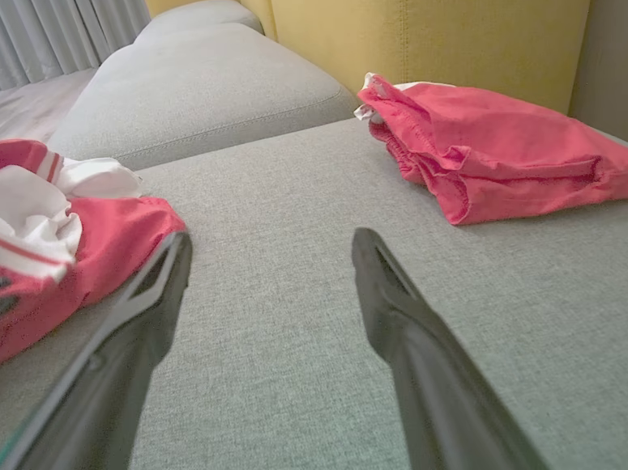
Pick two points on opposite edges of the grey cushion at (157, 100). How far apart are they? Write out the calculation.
Physical size ~ 49.4 cm
Endpoints: (60, 124), (310, 63)
Size in the image = sqrt((310 - 60)**2 + (124 - 63)**2) = 257 px
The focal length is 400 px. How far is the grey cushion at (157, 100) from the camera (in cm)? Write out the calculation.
Depth = focal length * physical size / size in the image = 400 * 49.4 / 257 = 76.9 cm
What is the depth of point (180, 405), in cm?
18.9
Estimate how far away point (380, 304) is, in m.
0.085
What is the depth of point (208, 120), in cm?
64.4
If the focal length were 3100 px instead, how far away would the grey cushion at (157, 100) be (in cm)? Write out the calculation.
Depth = focal length * physical size / size in the image = 3100 * 49.4 / 257 = 595.9 cm
